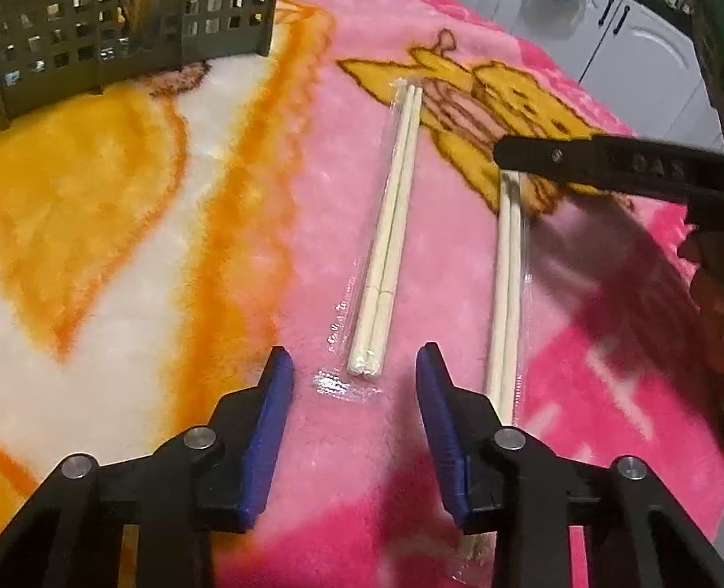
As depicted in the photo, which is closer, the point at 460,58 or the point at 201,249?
the point at 201,249

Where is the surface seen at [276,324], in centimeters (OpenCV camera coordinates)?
(-2.7, 1.0, 13.1)

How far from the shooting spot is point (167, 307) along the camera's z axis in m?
0.123

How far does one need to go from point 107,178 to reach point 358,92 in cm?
14.9

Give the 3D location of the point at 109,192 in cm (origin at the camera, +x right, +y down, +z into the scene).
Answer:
(-10.0, -3.9, 14.1)

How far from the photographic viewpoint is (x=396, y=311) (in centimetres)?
14.5

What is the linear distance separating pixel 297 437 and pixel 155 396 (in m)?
0.042

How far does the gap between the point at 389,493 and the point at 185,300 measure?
0.282 ft

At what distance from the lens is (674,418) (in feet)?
0.481

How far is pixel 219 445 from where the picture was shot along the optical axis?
78mm

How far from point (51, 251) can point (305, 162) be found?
11.4 centimetres

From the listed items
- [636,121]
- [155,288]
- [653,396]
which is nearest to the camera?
[155,288]

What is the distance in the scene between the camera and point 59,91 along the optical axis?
0.160 meters

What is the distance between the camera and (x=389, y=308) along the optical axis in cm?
14.0

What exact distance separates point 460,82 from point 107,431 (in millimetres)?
299

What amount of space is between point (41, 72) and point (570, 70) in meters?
1.662

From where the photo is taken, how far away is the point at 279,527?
0.097m

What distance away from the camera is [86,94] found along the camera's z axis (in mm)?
171

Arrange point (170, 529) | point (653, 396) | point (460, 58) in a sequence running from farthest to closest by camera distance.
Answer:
point (460, 58)
point (653, 396)
point (170, 529)

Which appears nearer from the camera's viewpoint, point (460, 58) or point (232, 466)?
point (232, 466)

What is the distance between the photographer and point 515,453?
0.074 metres

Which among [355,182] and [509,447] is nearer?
[509,447]

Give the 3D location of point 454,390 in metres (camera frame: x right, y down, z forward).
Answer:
(0.023, 0.024, 0.099)
